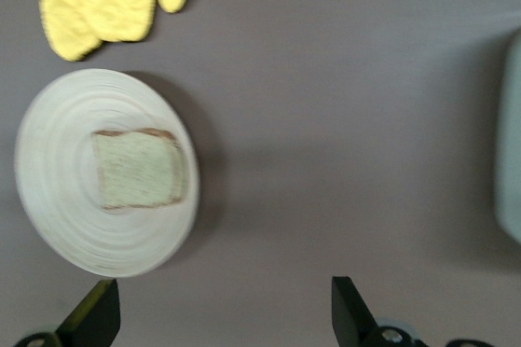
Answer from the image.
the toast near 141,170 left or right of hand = left
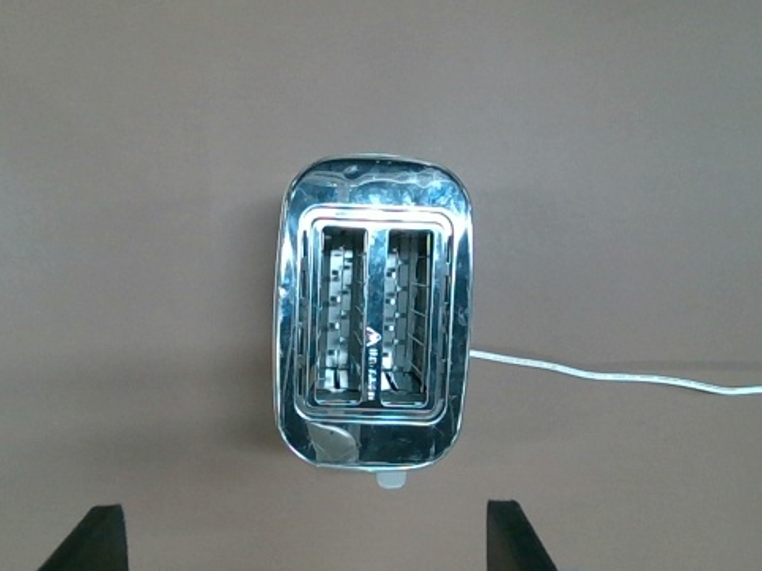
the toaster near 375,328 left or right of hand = right
